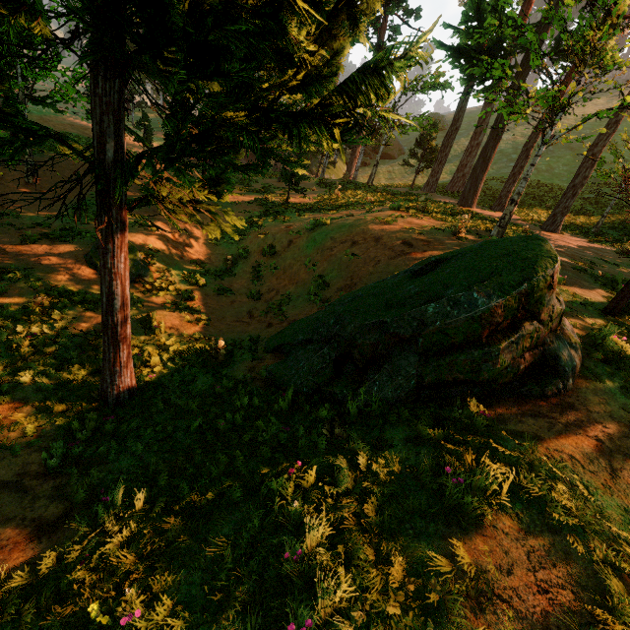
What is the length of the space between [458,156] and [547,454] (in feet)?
163

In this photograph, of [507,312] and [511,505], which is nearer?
[511,505]

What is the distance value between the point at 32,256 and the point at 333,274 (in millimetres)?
9696

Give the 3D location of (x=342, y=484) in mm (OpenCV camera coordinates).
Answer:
(320, 2005, 3719)

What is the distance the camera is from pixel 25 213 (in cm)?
1280

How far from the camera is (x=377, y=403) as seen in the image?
4.76 meters

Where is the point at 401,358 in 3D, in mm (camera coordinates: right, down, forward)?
(1306, 664, 4777)

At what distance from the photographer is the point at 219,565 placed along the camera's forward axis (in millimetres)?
3186

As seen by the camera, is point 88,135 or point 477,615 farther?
point 88,135

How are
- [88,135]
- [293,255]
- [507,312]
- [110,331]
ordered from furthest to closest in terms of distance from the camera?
[88,135] → [293,255] → [110,331] → [507,312]

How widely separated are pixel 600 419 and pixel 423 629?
369 cm

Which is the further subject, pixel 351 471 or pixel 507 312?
pixel 507 312

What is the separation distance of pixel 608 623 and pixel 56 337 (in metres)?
10.1

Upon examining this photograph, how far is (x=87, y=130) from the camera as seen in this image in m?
30.7

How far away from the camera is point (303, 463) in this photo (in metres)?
4.40

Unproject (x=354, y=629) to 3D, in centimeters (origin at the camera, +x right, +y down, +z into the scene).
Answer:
(34, 265, 266)

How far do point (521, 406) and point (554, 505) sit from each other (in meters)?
1.53

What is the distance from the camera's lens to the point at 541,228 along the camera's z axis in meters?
16.5

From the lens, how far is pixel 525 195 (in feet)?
90.3

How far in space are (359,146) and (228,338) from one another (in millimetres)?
28391

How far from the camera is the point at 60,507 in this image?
14.2ft

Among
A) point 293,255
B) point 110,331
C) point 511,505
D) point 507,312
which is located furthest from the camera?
point 293,255

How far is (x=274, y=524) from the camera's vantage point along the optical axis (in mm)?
3514
